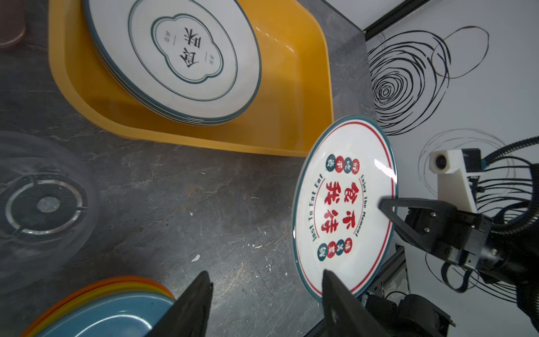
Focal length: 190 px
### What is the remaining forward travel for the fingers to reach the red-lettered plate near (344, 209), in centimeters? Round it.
In the gripper's forward direction, the gap from the tips to the red-lettered plate near (344, 209) measures 12 cm.

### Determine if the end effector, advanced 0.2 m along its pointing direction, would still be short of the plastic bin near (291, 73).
yep

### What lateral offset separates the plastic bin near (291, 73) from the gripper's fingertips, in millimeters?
The lateral move that lines the hand up with the plastic bin near (291, 73) is 56 mm to the right.

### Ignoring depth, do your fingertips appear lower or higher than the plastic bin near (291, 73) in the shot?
In the shot, the fingertips appear lower than the plastic bin near (291, 73).

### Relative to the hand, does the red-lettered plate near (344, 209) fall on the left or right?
Relative to my fingers, the red-lettered plate near (344, 209) is on my right.

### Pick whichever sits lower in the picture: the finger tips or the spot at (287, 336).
In the picture, the spot at (287, 336) appears lower than the finger tips.

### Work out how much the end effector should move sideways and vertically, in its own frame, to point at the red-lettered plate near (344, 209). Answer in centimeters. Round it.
Aligning the claw with the red-lettered plate near (344, 209) in the gripper's own frame takes 10 cm to the right and 5 cm down.

